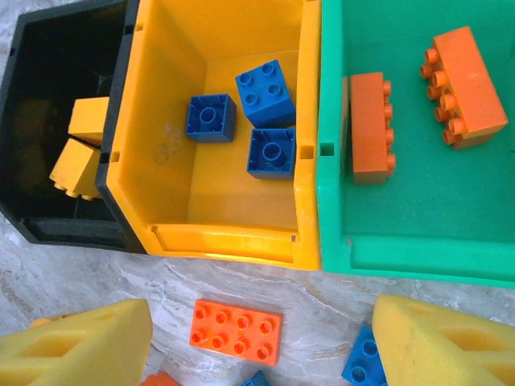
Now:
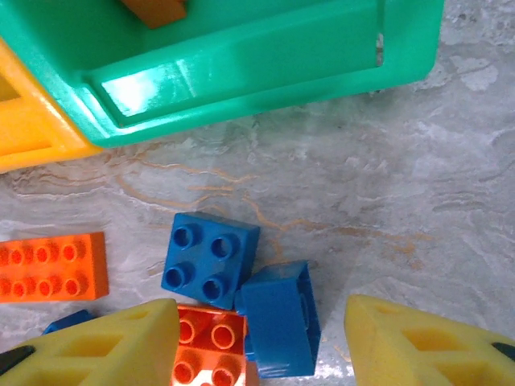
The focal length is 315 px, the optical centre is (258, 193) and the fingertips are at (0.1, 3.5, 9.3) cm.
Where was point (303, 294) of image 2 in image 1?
out of view
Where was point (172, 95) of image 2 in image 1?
[394, 259]
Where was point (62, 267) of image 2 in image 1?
[256, 335]
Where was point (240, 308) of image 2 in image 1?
out of view
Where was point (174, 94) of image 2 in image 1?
[395, 259]
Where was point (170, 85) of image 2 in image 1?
[398, 254]
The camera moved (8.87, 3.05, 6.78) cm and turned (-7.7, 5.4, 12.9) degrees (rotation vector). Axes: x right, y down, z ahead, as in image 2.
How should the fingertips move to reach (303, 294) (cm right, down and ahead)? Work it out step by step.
In image 1: out of view, so can't triangulate
Depth by eye ≈ 11.0 cm
Right of the camera = (x - centre x) · depth / focal length = (303 - 258) · 11.0 / 315 = 1.6 cm
Down from the camera = (y - centre y) · depth / focal length = (294 - 193) · 11.0 / 315 = 3.5 cm
Offset = (right, down, depth) - fingertips = (1.6, 3.5, 11.0) - (0.1, 3.5, 9.3) = (1.5, 0.0, 1.7) cm
Between the fingers? no
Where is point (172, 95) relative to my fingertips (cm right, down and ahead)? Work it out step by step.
In image 1: (394, 259)
Lens distortion: small
Without the rotation = (394, 259) rotated by (7.7, -5.4, -12.9) degrees = (365, 187)
Shift in x = 365 - 172 = 193 px
Pixels from centre = 365 - 258 = 107 px
Depth = (focal length · move right - pixels from centre · move ahead) / shift = (315 · 8.87 - 107 · 6.78) / 193 = (2794.05 - 725.46) / 193 = 2068.59 / 193 = 10.7 cm
Right of the camera = (x - centre x) · depth / focal length = (172 - 258) · 10.7 / 315 = -2.9 cm
Down from the camera = (y - centre y) · depth / focal length = (95 - 193) · 10.7 / 315 = -3.3 cm
Offset = (right, down, depth) - fingertips = (-2.9, -3.3, 10.7) - (0.1, 3.5, 9.3) = (-3.0, -6.8, 1.4) cm
Between the fingers? no
